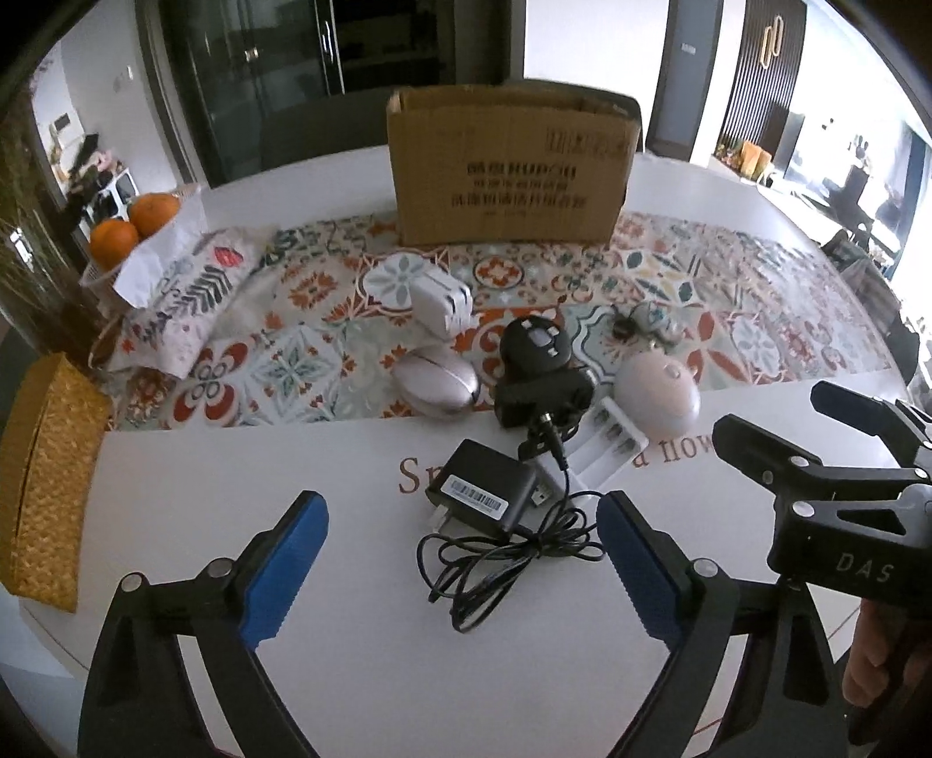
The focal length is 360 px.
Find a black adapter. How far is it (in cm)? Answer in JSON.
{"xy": [483, 488], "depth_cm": 19.5}
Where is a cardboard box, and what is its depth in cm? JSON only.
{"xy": [487, 164], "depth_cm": 27.9}
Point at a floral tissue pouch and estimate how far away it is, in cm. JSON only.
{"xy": [163, 335], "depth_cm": 23.9}
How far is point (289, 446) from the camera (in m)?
0.243
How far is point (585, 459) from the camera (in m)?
0.226
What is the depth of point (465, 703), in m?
0.154
